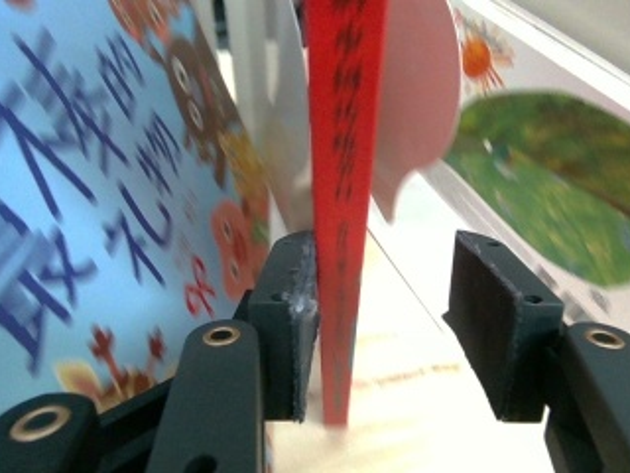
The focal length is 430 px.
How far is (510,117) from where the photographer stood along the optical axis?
0.736 ft

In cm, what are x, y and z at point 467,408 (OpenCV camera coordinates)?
(7.8, 8.8, 21.2)

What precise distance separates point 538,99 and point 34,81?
0.20 metres

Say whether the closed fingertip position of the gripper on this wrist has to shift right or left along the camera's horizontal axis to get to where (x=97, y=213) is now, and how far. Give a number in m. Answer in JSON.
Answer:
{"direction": "left", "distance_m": 0.070}

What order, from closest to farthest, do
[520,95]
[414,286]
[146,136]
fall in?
[146,136], [520,95], [414,286]

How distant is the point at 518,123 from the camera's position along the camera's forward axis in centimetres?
22.0

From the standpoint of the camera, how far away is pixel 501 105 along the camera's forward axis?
0.747 ft

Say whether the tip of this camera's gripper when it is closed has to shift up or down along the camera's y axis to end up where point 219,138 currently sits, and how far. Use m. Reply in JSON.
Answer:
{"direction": "up", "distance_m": 0.052}

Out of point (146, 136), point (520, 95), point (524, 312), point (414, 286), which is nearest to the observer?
point (524, 312)

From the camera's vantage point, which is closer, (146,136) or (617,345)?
(617,345)

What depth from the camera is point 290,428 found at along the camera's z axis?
0.675 feet

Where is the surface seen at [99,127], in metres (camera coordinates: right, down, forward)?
(-0.055, -0.028, 0.113)

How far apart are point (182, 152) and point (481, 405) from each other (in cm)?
18.6

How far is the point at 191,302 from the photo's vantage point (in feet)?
0.48

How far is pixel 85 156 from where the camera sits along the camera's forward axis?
0.11 meters

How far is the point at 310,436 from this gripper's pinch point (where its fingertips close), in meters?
0.13

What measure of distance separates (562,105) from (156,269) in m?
0.19

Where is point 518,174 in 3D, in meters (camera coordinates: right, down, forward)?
(0.115, -0.035, 0.232)

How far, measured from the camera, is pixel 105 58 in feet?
0.40

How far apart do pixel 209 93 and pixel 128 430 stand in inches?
6.45

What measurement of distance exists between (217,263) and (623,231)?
18.2 centimetres

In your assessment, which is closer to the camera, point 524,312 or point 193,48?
point 524,312

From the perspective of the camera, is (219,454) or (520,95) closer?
(219,454)

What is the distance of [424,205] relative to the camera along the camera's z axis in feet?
0.99

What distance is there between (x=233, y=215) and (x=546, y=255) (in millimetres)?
176

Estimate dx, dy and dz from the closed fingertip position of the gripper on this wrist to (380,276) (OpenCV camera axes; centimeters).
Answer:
(2.3, 1.7, 15.1)

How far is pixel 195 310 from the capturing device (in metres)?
0.15
